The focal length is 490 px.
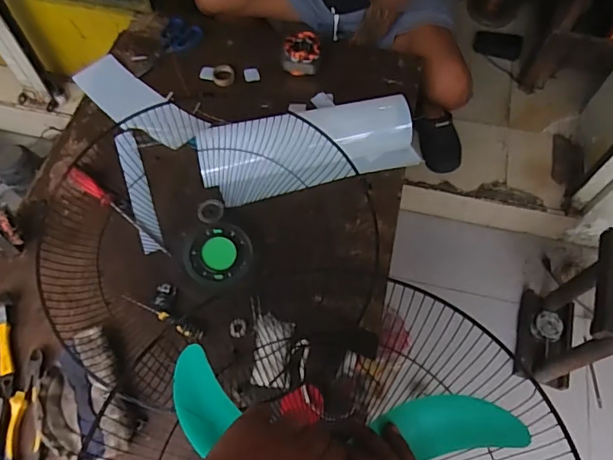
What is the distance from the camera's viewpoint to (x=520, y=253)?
1.57m

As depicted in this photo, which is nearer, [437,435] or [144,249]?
[437,435]

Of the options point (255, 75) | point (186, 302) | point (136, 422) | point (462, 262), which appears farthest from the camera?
point (462, 262)

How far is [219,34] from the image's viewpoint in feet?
3.50

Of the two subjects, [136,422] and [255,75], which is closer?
[136,422]

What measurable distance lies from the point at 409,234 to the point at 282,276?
832 mm

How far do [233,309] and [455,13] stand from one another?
157.2 cm

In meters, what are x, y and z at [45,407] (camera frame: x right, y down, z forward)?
(-0.364, 0.248, 0.678)

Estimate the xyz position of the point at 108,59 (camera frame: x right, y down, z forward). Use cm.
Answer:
(-40.4, -34.6, 98.9)

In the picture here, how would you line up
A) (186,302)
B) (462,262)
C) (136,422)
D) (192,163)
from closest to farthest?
(136,422) → (186,302) → (192,163) → (462,262)

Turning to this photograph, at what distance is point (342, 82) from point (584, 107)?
100.1 centimetres

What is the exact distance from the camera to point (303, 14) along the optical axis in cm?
131.3

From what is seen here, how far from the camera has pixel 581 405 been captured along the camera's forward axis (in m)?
1.36

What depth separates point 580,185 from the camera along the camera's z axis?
142.0 cm

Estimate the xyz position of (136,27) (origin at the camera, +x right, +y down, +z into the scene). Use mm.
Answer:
(-372, -444, 1061)

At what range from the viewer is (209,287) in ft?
2.53

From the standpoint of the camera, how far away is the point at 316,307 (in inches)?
29.76

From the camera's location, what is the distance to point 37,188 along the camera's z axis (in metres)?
0.86

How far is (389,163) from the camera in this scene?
2.959 ft

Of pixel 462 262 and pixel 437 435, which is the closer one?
pixel 437 435

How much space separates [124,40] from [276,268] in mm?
625

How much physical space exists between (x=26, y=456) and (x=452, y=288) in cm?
121.1

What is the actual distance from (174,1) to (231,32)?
40.4cm
